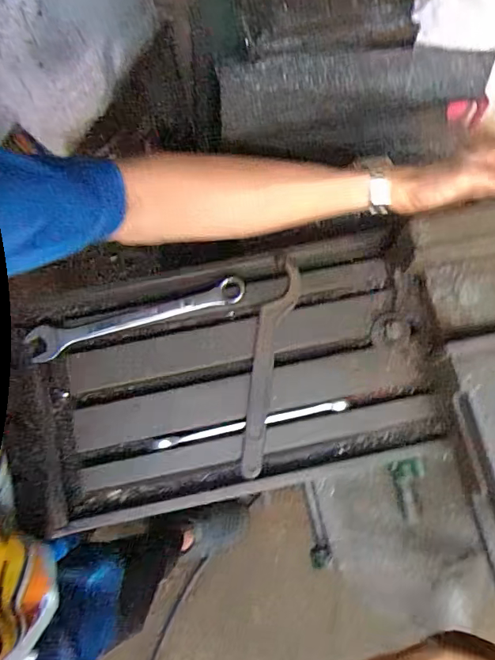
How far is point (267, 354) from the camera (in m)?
0.542
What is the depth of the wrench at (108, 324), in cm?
55.8
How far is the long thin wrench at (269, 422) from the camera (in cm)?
52.8
